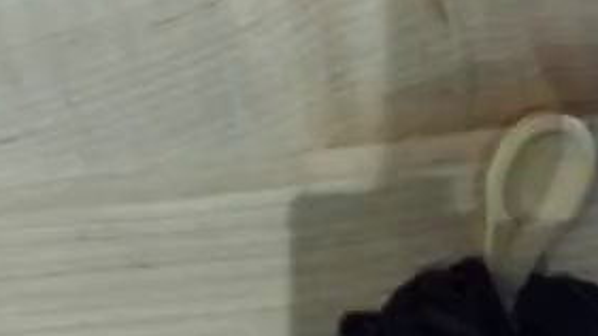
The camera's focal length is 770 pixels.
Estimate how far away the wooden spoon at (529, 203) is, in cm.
18.9
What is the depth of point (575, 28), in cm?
18.3
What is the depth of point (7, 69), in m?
0.182
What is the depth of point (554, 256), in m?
0.208
